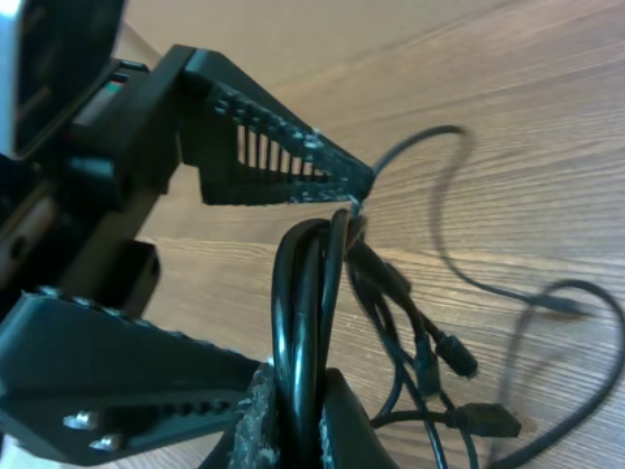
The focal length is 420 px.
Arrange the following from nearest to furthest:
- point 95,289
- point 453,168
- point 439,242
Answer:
1. point 95,289
2. point 439,242
3. point 453,168

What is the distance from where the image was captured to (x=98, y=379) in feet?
0.276

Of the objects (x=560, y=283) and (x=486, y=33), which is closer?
(x=560, y=283)

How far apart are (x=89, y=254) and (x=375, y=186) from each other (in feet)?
1.478

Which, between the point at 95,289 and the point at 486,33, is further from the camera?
the point at 486,33

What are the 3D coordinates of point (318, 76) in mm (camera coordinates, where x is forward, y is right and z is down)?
(805, 11, -303)

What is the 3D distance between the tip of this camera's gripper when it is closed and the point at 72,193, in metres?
0.087

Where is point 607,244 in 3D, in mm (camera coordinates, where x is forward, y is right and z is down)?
(336, 237, 8)

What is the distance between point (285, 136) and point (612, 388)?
29.2 cm

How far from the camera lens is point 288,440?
0.205 ft

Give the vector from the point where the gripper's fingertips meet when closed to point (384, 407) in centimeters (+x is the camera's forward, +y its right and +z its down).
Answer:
(29.4, 6.6, 12.5)

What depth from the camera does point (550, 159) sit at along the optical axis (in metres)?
0.405

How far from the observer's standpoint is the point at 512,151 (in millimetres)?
438

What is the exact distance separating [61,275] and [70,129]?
0.041 m

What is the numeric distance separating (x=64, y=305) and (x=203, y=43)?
91.2cm

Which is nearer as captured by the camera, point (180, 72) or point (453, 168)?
point (180, 72)

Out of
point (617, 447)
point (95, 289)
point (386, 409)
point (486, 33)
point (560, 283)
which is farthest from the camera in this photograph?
point (486, 33)

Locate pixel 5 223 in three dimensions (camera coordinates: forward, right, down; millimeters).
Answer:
(102, -74, -3)

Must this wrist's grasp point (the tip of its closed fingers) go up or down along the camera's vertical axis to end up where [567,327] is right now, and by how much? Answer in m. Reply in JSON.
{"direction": "down", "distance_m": 0.038}

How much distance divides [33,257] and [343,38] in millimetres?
718

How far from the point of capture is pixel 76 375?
82 millimetres

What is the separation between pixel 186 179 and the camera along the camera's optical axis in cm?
97.0

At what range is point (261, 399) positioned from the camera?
0.073 m

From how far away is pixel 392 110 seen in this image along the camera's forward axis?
60.5 centimetres

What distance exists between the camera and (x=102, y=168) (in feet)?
0.371

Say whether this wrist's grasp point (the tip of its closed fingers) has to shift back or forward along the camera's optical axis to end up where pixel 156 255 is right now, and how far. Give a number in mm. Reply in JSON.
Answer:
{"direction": "forward", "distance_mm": 60}

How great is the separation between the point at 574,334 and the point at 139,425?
1.057ft
